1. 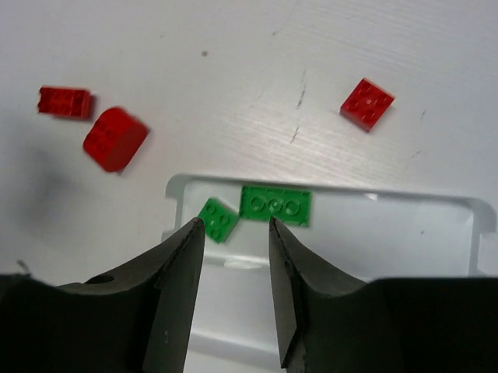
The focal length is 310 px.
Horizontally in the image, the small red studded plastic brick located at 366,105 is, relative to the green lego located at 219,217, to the right.
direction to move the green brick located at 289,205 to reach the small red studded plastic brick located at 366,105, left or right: right
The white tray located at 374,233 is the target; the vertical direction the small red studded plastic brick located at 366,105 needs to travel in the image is down.
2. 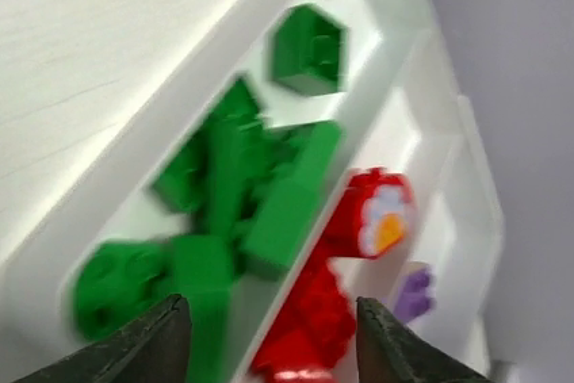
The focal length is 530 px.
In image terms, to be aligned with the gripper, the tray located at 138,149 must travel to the right.
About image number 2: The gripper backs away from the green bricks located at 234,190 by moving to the right.
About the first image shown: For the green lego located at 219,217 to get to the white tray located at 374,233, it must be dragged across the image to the right.
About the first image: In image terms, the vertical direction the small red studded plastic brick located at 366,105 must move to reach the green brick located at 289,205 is down.
